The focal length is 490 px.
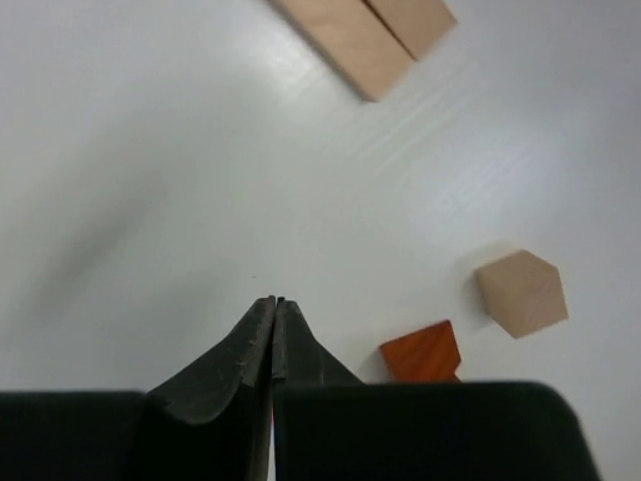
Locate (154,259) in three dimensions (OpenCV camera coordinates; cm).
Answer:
(-8.3, 1.0, 23.8)

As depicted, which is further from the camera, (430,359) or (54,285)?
(430,359)

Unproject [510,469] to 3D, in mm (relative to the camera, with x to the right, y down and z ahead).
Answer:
(12, 14, 31)

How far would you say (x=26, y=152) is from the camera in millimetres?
216

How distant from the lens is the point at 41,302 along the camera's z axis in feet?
0.774

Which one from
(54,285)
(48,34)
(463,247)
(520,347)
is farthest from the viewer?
(520,347)

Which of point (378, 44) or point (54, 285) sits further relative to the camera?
point (54, 285)

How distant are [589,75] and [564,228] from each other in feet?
0.254

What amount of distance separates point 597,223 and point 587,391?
106mm

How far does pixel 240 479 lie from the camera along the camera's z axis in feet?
0.203

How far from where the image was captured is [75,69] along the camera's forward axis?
20.9 centimetres

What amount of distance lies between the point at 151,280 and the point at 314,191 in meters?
0.093

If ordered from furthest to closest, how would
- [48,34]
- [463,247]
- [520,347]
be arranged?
[520,347] > [463,247] > [48,34]

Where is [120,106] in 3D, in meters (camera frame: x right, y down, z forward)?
(-0.090, -0.060, 0.216)

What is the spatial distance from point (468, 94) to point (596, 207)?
0.315 ft

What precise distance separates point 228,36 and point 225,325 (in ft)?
0.462

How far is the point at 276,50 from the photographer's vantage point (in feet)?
0.720

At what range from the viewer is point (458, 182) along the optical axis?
250 millimetres

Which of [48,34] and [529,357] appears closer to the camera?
[48,34]

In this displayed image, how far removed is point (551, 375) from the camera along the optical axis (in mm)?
292

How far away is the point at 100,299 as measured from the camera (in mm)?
240

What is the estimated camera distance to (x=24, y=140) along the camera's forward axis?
0.214m

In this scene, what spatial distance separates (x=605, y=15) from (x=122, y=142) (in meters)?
0.234
